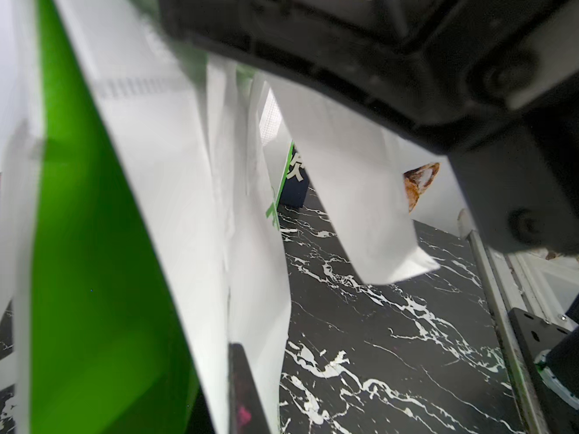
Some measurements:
Tell me which of the point at <332, 274> and the point at <252, 364> is more distant from the lens. Use a full sentence. Answer: Of the point at <332, 274> and the point at <252, 364>, the more remote from the camera is the point at <332, 274>.
How far from the camera would you say the point at <415, 381> is? Use a full sentence. Answer: In camera coordinates, the point at <415, 381> has a depth of 34.8 cm.
By what amount is the point at <451, 244> deeper than the point at <567, 370>? Use a full sentence. Answer: The camera's distance to the point at <451, 244> is greater than its distance to the point at <567, 370> by 22.6 cm.
What depth would a depth sensor at the camera report for the point at <566, 356>? Use a full sentence. Answer: The distance from the camera to the point at <566, 356> is 38.6 cm.
